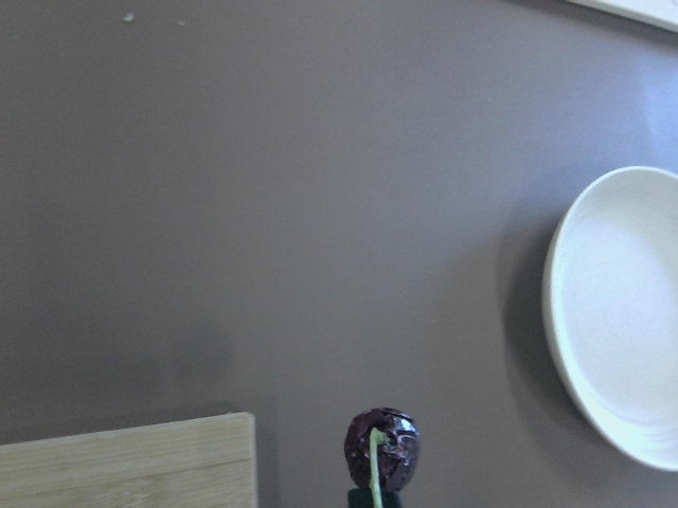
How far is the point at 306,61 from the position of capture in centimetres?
31.1

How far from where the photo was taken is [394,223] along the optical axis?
1.007 feet

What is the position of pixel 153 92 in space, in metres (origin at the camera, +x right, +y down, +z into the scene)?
(-0.104, -0.092, 0.275)

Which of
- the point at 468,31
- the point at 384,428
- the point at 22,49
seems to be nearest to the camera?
the point at 384,428

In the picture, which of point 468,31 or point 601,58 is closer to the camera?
point 468,31

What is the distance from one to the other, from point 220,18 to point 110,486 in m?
0.260

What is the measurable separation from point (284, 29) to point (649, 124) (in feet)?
0.999

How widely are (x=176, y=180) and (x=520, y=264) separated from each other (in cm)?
22.5

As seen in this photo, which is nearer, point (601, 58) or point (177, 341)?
point (177, 341)

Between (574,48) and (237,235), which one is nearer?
(237,235)

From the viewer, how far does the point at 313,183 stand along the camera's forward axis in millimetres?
295

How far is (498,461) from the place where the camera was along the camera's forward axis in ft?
0.970

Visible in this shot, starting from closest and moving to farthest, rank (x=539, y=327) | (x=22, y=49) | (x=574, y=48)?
(x=22, y=49), (x=539, y=327), (x=574, y=48)

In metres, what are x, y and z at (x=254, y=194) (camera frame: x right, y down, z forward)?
(-0.048, -0.036, 0.282)

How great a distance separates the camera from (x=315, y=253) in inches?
11.26

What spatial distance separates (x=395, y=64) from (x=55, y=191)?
22.2cm

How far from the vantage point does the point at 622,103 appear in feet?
1.299

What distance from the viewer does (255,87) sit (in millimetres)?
296

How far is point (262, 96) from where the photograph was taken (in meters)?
0.296

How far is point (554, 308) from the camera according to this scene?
0.296 metres

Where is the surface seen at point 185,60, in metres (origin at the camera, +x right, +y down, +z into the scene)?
(-0.089, -0.114, 0.285)

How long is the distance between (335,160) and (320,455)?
0.170 m

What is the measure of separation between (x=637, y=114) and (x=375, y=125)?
0.772 feet
